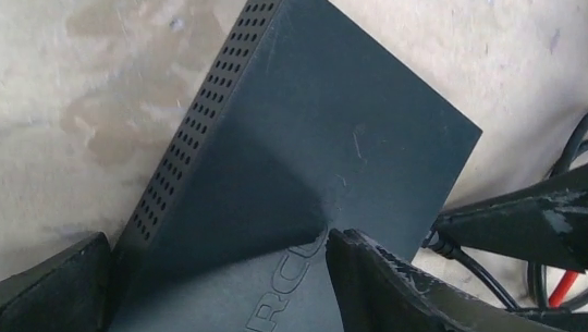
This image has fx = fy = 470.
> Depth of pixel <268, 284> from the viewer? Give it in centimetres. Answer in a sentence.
Its depth is about 14.8 centimeters.
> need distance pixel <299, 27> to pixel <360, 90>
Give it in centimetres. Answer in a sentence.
That's roughly 2.9 centimeters.
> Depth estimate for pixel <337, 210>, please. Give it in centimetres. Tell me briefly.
15.4 centimeters from the camera.
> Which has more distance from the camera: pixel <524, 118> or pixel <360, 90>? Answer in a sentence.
I think pixel <524, 118>.
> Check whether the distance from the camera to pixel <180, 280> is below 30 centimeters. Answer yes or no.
yes
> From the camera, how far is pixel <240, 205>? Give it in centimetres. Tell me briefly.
Maybe 13.6 centimeters.
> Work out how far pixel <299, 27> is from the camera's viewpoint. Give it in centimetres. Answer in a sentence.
I'd say 13.1 centimeters.
